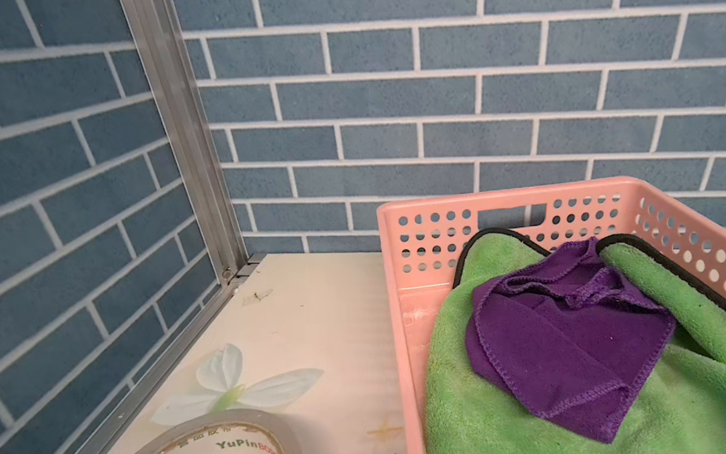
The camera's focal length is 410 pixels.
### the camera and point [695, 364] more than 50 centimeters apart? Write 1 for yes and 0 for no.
0

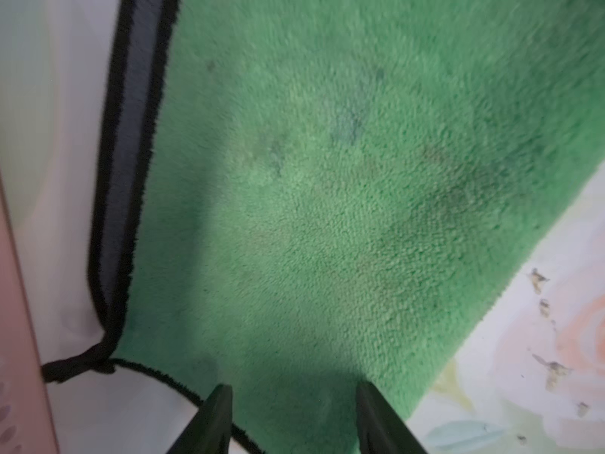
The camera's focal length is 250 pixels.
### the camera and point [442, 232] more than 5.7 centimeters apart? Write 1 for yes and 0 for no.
1

